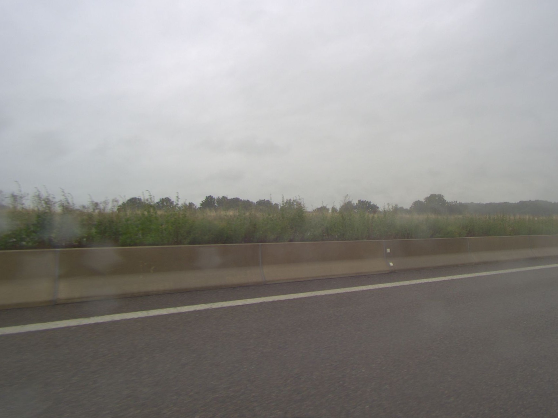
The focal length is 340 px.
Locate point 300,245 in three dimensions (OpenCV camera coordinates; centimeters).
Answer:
(49, 79, 772)

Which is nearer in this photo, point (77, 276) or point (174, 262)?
point (77, 276)

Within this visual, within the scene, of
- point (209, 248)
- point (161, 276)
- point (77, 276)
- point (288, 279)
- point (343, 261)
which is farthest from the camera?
point (343, 261)

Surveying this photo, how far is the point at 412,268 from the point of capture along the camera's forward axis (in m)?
8.90

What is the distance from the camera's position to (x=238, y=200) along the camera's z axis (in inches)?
307

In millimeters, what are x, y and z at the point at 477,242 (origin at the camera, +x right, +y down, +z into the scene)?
(6358, 1031, 10601)

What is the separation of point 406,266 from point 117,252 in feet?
22.3

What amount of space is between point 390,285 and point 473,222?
6.84m

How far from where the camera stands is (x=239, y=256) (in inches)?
278

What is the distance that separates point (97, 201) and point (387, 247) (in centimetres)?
673

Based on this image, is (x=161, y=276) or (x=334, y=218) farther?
(x=334, y=218)

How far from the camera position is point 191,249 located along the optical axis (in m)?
6.68

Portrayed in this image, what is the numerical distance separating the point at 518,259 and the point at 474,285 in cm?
526

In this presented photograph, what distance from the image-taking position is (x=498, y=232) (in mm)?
11761

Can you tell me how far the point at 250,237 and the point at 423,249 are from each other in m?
5.10

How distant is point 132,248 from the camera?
20.4ft

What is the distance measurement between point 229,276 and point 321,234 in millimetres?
3130

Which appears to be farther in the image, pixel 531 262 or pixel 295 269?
pixel 531 262

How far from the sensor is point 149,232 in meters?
7.00

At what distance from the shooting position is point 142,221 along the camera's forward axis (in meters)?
7.30

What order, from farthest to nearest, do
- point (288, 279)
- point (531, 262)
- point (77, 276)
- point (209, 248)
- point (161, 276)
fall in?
point (531, 262), point (288, 279), point (209, 248), point (161, 276), point (77, 276)

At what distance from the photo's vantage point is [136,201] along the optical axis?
7946 mm

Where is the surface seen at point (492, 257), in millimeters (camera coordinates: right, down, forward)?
(6856, 1495, 10595)
